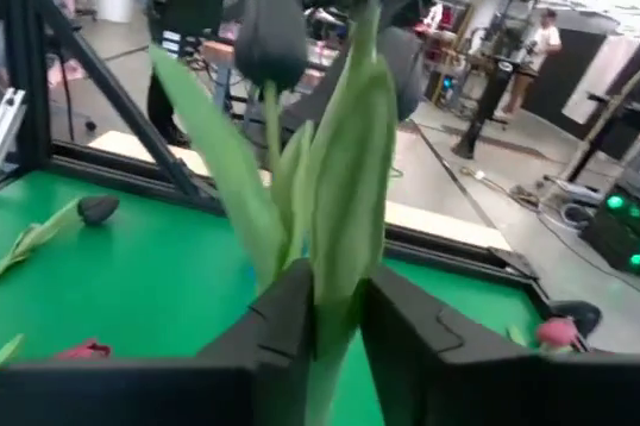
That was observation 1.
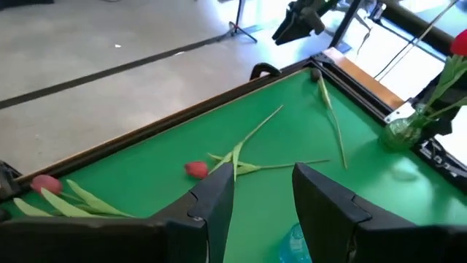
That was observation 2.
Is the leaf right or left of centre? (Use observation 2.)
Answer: left
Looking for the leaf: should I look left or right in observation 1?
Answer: left
